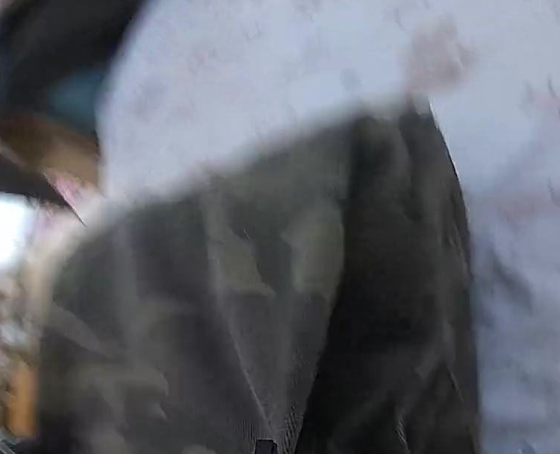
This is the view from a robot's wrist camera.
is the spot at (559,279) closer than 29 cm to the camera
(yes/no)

yes

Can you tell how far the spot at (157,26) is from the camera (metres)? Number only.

0.690

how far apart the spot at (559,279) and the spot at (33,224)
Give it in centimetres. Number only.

272.0

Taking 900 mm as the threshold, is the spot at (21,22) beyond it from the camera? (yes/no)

no

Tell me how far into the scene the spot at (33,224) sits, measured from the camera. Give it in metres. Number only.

2.419

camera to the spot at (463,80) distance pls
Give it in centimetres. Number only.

28.3

